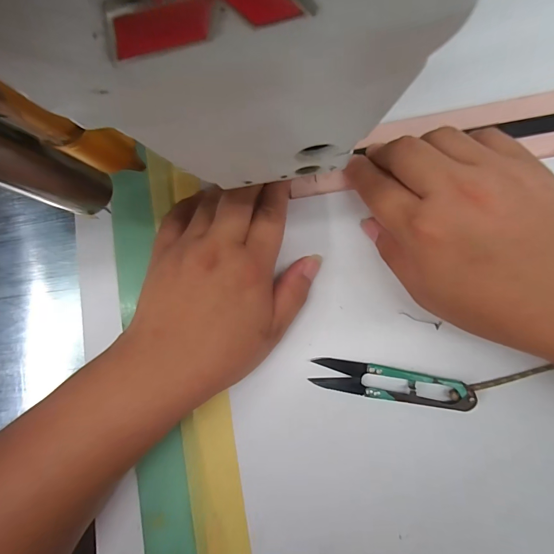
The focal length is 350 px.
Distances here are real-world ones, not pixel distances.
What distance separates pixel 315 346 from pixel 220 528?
15.1cm

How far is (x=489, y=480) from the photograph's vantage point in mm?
236

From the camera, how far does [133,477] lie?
0.266 metres

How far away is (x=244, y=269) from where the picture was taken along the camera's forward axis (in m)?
0.206

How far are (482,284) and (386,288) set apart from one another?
0.247 feet

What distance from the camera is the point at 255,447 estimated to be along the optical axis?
255mm

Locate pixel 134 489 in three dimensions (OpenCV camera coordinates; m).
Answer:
(-0.108, 0.162, 0.265)

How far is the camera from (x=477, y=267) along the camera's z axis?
0.171 metres

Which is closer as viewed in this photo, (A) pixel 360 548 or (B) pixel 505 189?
(B) pixel 505 189

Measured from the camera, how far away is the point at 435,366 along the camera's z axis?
238mm

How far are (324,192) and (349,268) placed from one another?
5.9cm

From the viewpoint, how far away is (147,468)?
0.865 feet

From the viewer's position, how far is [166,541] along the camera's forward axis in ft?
0.854

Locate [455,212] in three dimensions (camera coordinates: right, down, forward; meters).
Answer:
(0.089, -0.032, 0.173)

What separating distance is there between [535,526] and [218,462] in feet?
0.696

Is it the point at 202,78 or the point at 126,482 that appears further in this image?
the point at 126,482

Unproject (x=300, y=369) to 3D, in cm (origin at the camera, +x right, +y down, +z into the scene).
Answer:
(1.7, 6.7, 25.1)

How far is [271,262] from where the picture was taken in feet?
0.733

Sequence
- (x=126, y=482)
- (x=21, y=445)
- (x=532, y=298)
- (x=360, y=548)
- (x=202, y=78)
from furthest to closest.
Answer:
(x=126, y=482), (x=360, y=548), (x=21, y=445), (x=532, y=298), (x=202, y=78)

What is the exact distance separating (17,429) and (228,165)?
0.681ft

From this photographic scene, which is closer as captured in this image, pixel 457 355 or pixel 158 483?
pixel 457 355

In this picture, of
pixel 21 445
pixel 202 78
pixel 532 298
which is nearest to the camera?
pixel 202 78

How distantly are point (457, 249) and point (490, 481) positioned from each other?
0.567ft
